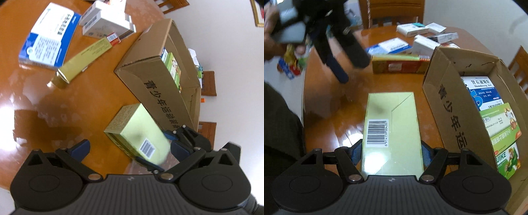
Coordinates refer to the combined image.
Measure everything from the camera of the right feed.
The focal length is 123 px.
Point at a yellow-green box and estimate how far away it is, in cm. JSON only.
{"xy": [392, 125], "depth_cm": 12.5}
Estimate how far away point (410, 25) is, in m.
0.379
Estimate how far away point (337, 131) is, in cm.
20.5
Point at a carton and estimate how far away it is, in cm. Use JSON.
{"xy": [450, 99], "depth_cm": 16.6}
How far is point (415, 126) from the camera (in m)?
0.123
